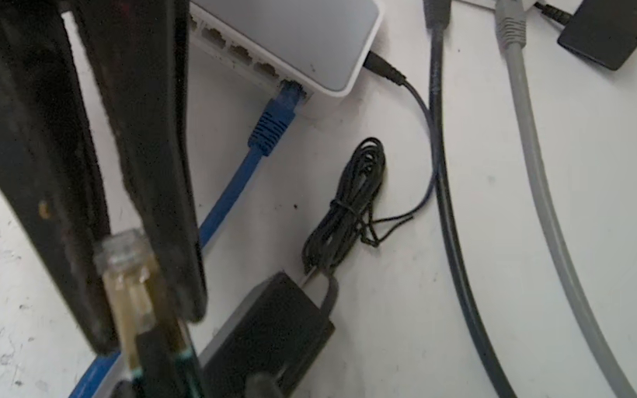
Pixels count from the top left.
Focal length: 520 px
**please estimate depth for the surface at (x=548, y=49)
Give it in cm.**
Approximately 34.6 centimetres.

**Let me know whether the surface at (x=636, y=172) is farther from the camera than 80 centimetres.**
No.

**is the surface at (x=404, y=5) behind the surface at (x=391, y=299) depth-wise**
Yes.

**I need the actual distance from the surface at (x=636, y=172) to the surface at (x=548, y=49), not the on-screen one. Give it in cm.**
Approximately 7.7 centimetres.

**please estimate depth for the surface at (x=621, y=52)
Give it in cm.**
Approximately 33.6 centimetres.

